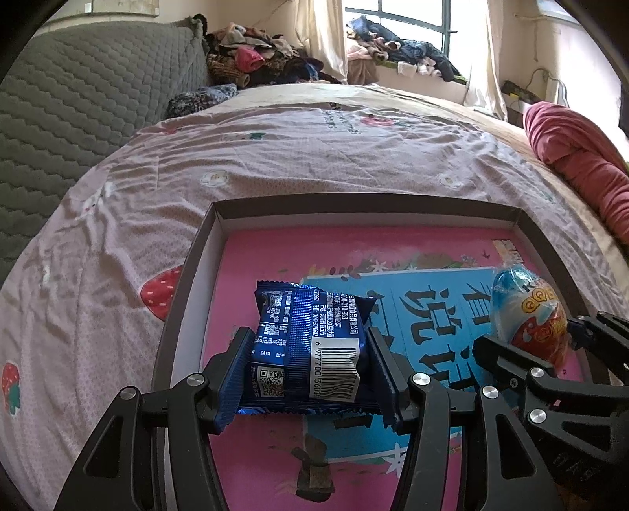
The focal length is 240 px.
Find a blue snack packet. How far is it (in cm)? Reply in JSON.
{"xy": [309, 363], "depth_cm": 9.8}
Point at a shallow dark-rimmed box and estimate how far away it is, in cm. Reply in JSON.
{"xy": [182, 343], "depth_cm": 11.5}
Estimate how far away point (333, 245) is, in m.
0.180
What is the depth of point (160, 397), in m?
0.066
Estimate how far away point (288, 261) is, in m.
0.171
